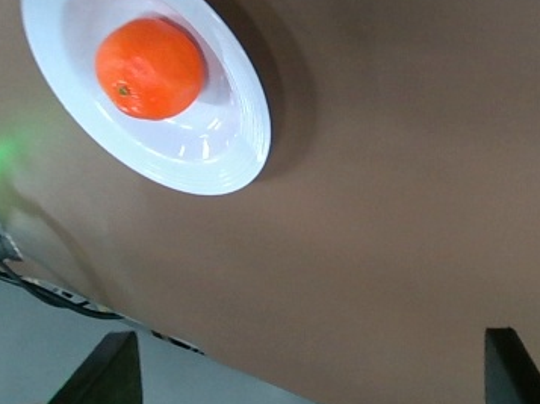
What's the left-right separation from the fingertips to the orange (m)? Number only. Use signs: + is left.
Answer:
0.127
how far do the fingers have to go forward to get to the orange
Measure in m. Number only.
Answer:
0.248
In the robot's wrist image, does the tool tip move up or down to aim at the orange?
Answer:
up
